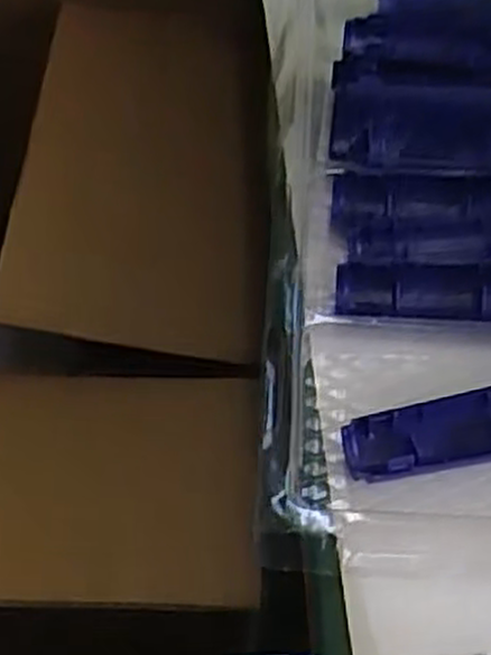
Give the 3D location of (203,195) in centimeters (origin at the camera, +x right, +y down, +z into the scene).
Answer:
(-4.3, -13.5, 93.5)

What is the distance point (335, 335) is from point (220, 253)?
55.6cm

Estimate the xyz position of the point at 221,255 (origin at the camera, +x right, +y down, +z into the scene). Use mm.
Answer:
(-26, -77, 980)

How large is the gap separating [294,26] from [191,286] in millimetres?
480

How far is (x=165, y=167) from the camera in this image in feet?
3.03

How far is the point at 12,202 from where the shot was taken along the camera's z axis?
1009mm

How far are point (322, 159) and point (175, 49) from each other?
355 millimetres

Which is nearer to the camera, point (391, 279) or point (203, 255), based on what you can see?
point (391, 279)

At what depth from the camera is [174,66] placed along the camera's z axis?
82.5cm

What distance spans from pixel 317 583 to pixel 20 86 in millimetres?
739

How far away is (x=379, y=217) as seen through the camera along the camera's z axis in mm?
479

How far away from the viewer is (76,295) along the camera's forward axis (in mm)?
1041

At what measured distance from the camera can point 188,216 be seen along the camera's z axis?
95.9 cm

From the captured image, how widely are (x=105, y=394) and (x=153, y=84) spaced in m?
0.39

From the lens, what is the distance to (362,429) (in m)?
0.39

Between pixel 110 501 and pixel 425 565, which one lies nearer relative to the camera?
pixel 425 565

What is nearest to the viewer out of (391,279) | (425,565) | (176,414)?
(425,565)

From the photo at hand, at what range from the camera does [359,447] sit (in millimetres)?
387

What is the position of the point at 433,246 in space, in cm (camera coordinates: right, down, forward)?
(9.7, -4.1, 46.3)

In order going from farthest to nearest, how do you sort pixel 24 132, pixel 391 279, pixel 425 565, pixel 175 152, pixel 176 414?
1. pixel 24 132
2. pixel 175 152
3. pixel 176 414
4. pixel 391 279
5. pixel 425 565

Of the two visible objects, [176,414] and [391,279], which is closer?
[391,279]

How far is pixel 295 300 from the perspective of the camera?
42.4 centimetres

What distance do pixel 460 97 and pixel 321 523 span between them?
11.37 inches
